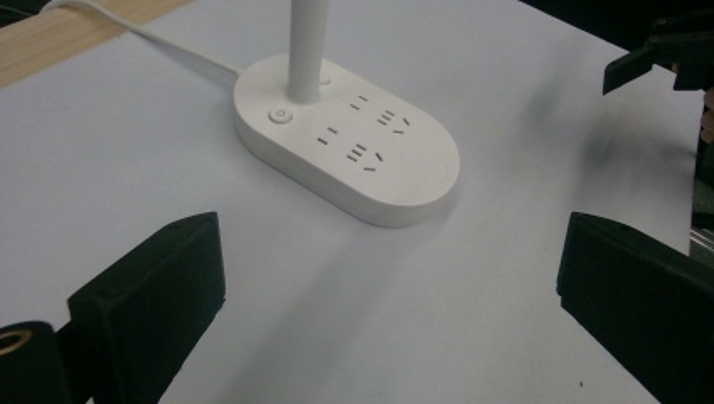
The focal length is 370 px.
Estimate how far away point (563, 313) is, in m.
0.247
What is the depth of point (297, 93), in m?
0.261
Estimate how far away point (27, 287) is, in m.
0.201
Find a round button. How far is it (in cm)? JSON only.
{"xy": [278, 115], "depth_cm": 25.7}
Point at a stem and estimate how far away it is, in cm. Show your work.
Pixel: (307, 41)
Edge pixels: (290, 50), (321, 52)
Apparent size = sqrt((321 - 290)^2 + (52 - 50)^2) = 31 px
Actual size ≈ 2.1 cm
Depth = focal length * actual size / apparent size = 370 * 2.1 / 31 = 25.1 cm
